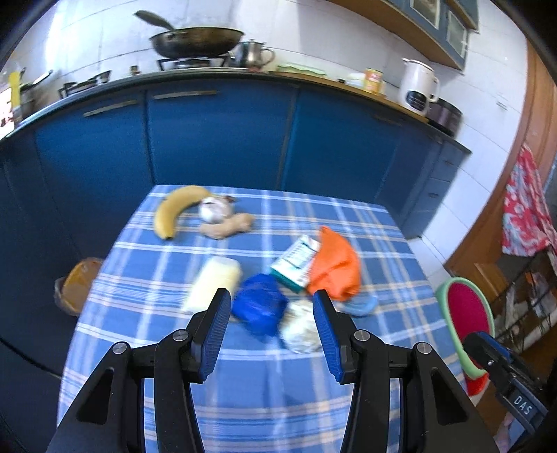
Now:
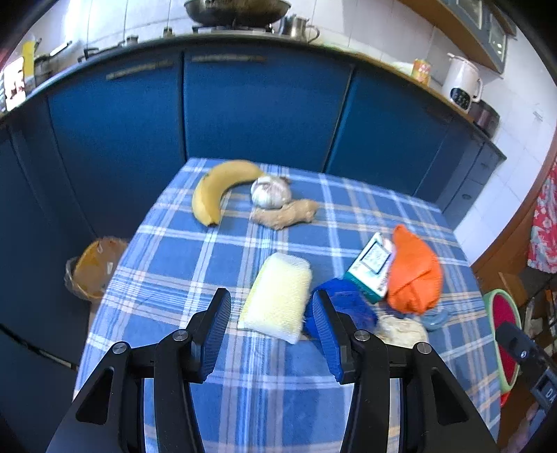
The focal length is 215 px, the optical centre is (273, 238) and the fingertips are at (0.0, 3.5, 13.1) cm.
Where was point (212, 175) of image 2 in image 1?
[170, 198]
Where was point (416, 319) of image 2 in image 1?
[339, 305]
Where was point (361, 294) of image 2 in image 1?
[281, 284]
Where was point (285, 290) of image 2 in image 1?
[219, 284]
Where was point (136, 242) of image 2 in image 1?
[112, 255]
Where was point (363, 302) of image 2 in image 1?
[278, 290]
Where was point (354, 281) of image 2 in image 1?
[277, 275]
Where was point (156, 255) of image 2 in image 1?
[127, 263]
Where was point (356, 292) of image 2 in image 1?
[274, 283]
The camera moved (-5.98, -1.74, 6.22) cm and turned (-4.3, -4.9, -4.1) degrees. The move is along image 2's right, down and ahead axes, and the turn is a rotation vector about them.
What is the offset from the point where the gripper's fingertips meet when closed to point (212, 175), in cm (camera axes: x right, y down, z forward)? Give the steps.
In image 1: (170, 198)
Lens distortion: too large to triangulate
Estimated depth ≈ 27.8 cm
Right of the camera ≈ -8.3 cm
Down from the camera ≈ -8.6 cm
From the fingertips = (right, down, depth) - fingertips = (-8.3, -8.6, 27.8) - (0.0, 3.5, 13.1) = (-8.3, -12.1, 14.7) cm
Is that point where the fingertips would close? no
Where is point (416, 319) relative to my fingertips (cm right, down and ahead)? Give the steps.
In image 1: (339, 305)
Lens distortion: too large to triangulate
Estimated depth ≈ 18.7 cm
Right of the camera ≈ 15.9 cm
Down from the camera ≈ 8.9 cm
From the fingertips = (right, down, depth) - fingertips = (15.9, 8.9, 18.7) - (0.0, 3.5, 13.1) = (15.9, 5.4, 5.6) cm
Is that point where the fingertips would close? no
